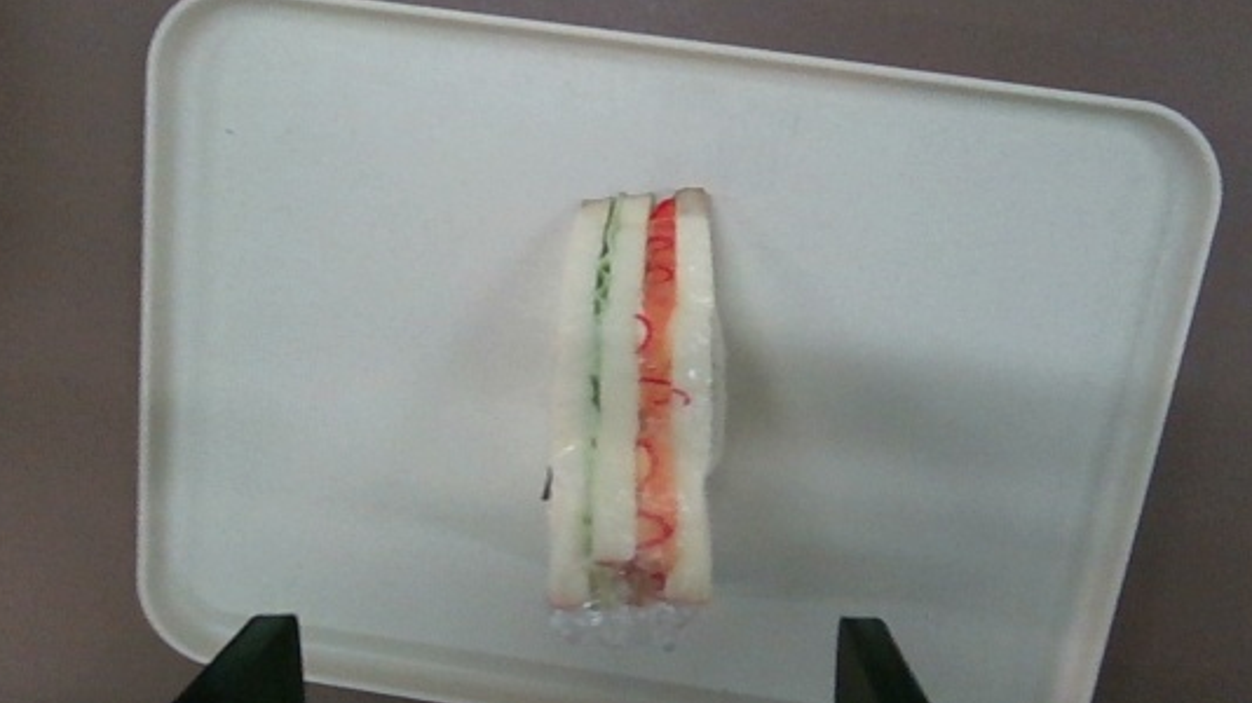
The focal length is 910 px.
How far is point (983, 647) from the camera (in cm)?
35.3
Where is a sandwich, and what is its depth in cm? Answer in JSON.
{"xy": [643, 399], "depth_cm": 28.8}
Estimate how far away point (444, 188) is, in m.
0.334
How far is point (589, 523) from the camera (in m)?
0.284
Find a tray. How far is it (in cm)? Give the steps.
Pixel: (359, 212)
Endpoints: (141, 319), (1154, 455)
Size in the image = sqrt((1154 - 141)**2 + (455 - 319)**2) = 1022 px
Real size ~ 38.7 cm
Distance = focal length * real size / size in the image = 910 * 38.7 / 1022 = 34.5 cm
